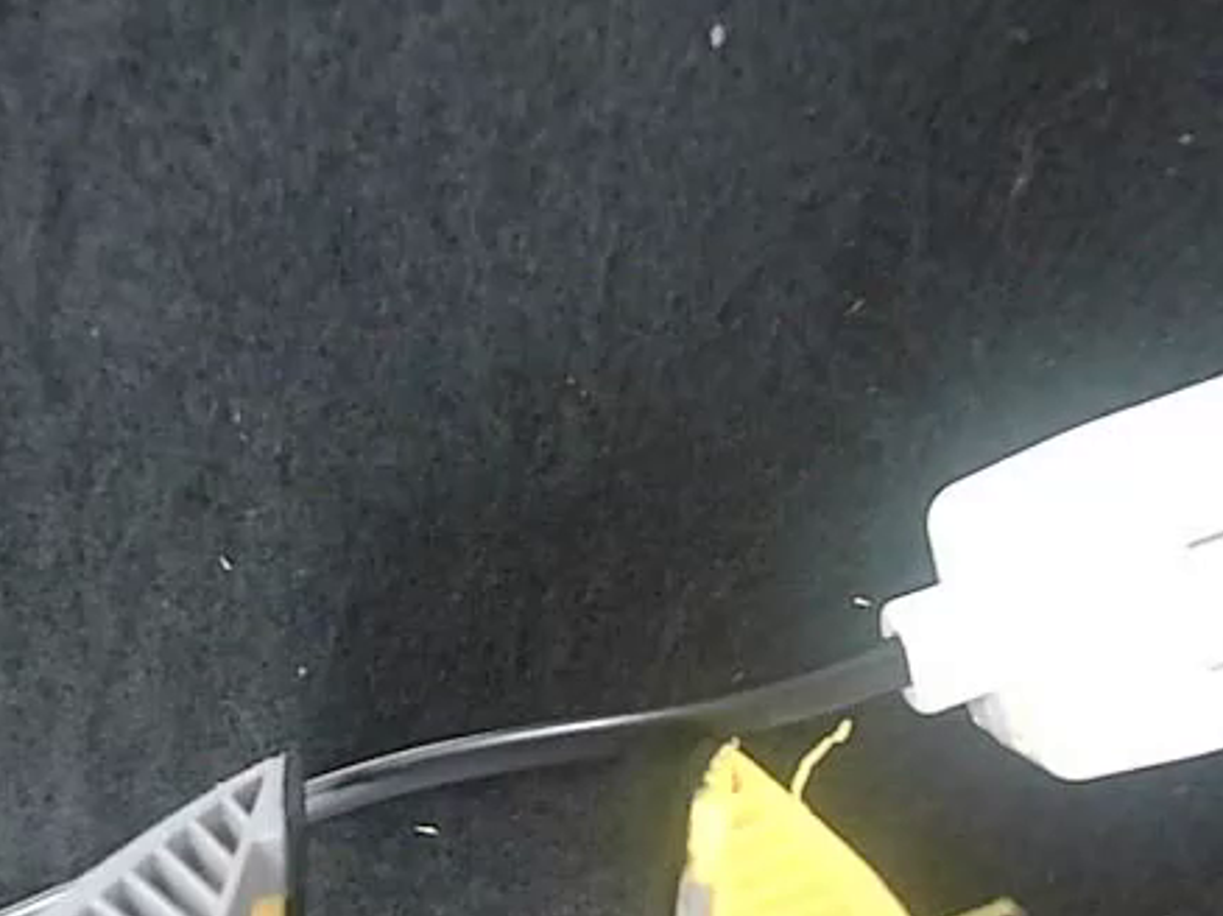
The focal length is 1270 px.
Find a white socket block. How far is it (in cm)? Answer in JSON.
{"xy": [1146, 599], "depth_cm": 11.4}
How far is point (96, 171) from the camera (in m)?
0.119
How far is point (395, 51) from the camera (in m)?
0.117
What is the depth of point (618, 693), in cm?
13.4
